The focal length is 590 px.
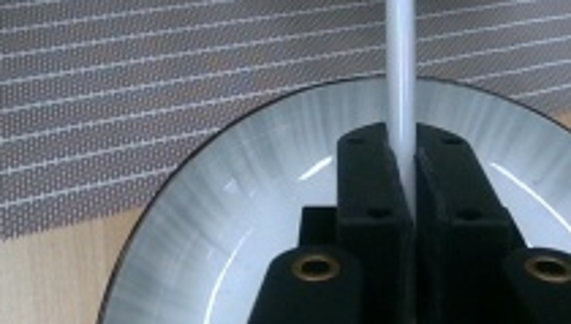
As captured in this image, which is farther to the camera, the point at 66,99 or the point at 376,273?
the point at 66,99

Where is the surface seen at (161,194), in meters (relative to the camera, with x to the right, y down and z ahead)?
(-0.034, 0.009, 0.170)

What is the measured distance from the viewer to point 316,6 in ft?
0.860

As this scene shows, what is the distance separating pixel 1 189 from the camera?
21.0 cm

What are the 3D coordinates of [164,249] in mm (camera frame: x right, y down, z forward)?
(-34, 25, 171)

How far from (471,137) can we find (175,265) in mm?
108

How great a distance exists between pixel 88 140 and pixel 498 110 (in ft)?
0.481

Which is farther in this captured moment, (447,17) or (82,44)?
(447,17)

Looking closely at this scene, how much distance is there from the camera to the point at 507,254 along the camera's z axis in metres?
0.070

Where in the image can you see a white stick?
(398,28)

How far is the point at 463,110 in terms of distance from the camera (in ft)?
0.652

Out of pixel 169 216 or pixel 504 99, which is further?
pixel 504 99

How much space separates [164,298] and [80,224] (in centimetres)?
5.2

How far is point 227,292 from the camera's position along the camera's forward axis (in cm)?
18.3

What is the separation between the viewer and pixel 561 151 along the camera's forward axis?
0.633 ft

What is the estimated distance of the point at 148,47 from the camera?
0.798 ft

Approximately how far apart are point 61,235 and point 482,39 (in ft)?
0.626

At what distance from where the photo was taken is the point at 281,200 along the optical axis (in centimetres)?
19.5
